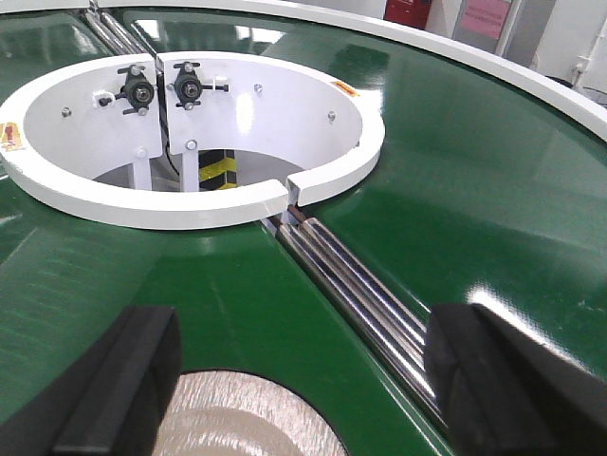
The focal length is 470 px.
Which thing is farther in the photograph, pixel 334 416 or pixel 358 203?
pixel 358 203

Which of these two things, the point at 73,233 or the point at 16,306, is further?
the point at 73,233

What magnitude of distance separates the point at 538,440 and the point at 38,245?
591 millimetres

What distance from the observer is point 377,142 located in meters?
0.786

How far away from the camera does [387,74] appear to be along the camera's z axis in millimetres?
1183

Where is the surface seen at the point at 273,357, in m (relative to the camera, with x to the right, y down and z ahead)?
(-0.028, 0.145, 0.471)

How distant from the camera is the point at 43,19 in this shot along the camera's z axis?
1213 mm

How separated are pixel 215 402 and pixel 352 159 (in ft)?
1.473

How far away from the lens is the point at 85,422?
7.9cm

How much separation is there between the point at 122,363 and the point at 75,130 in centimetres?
89.8

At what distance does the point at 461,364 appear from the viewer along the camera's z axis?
0.101 meters

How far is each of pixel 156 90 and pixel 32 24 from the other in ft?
1.483

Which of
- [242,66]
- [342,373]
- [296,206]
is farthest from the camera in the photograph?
[242,66]

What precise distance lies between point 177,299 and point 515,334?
1.499ft

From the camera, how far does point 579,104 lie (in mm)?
1066

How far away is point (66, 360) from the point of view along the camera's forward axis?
44.3cm

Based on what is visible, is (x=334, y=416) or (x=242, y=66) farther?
(x=242, y=66)

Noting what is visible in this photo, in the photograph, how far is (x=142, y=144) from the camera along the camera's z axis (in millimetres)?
1054

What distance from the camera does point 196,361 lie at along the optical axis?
0.458 meters

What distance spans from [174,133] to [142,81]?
0.154m

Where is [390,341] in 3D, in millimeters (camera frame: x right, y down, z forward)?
(96, 138, 506)

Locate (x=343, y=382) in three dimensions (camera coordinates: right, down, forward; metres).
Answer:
(0.041, 0.165, 0.458)

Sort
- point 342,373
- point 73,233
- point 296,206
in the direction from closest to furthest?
point 342,373, point 73,233, point 296,206
